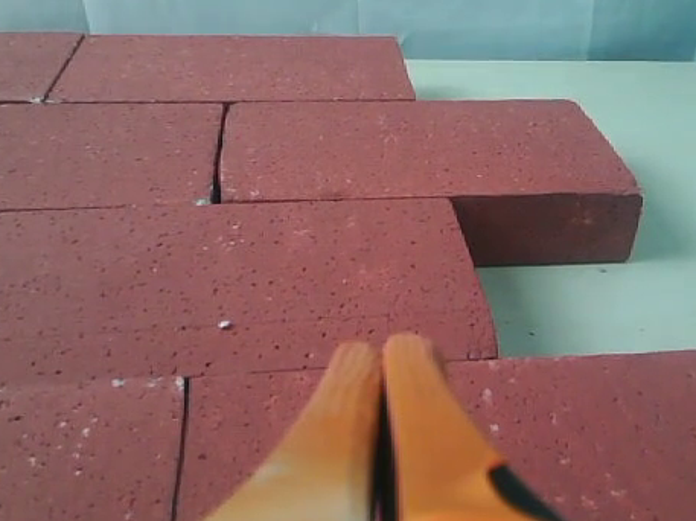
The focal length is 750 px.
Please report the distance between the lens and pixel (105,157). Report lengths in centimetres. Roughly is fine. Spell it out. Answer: Forty-one centimetres
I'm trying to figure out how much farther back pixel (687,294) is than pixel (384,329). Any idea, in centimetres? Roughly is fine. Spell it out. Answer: Ten centimetres
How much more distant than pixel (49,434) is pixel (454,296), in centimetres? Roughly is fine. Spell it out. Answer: Seven centimetres
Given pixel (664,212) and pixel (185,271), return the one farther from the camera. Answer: Pixel (664,212)
